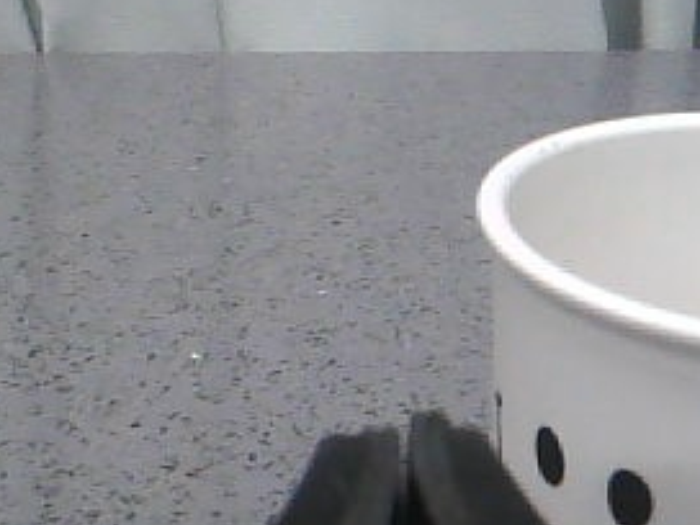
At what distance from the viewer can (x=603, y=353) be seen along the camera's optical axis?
16.4 centimetres

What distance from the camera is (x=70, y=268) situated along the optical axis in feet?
1.265

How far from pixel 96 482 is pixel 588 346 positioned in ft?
0.488

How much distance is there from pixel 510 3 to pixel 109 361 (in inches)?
13.44

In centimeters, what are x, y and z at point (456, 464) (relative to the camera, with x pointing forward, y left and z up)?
(10.8, -0.9, -1.7)

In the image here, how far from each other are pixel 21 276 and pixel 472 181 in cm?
15.9

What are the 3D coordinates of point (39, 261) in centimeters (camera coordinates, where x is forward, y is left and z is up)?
(39.2, 9.5, 0.1)

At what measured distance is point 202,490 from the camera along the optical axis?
0.276 meters

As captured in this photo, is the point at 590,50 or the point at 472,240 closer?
the point at 472,240

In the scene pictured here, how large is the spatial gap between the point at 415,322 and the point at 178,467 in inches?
3.44

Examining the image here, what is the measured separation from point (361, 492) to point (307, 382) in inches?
8.46

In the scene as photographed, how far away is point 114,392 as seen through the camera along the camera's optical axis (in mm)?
317

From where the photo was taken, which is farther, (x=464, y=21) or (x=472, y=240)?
(x=464, y=21)

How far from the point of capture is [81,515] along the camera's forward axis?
0.885ft

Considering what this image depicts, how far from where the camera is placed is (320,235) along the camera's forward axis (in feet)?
1.325

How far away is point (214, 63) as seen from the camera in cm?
60.0

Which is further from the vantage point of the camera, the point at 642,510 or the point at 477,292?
the point at 477,292

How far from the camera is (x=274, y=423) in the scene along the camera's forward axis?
0.986 ft

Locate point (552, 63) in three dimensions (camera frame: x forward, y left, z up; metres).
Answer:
(0.590, -0.096, 0.094)

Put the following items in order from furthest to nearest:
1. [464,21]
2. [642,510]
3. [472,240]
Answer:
[464,21] → [472,240] → [642,510]

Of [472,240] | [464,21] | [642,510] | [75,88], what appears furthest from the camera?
[464,21]

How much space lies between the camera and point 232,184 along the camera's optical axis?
45.0 cm

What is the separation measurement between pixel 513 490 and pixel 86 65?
0.526 metres
